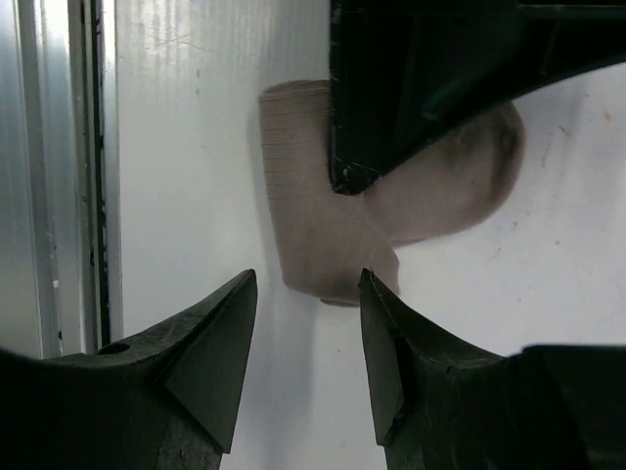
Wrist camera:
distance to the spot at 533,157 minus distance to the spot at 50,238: 35 millimetres
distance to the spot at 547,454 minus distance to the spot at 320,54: -144 millimetres
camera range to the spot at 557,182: 212 millimetres
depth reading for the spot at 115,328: 188 millimetres
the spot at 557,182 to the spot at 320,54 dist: 147 millimetres
